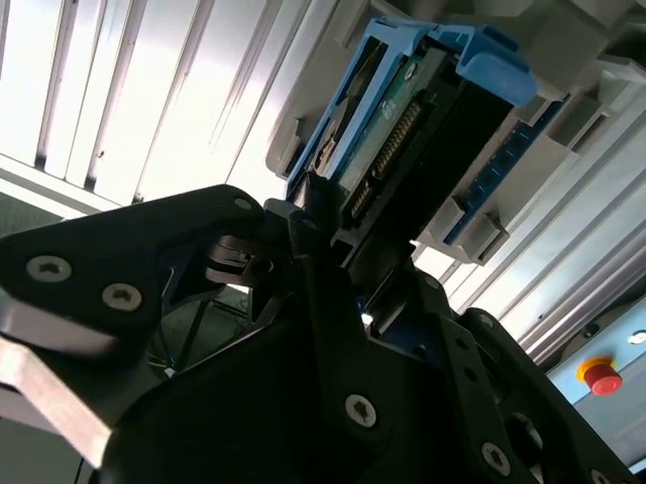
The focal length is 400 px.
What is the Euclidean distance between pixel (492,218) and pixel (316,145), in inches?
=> 7.5
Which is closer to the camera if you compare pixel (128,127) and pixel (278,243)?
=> pixel (278,243)
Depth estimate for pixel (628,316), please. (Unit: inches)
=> 14.1
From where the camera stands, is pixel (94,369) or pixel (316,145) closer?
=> pixel (94,369)
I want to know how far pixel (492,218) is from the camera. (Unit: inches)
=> 13.3
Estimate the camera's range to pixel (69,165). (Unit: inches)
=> 12.8
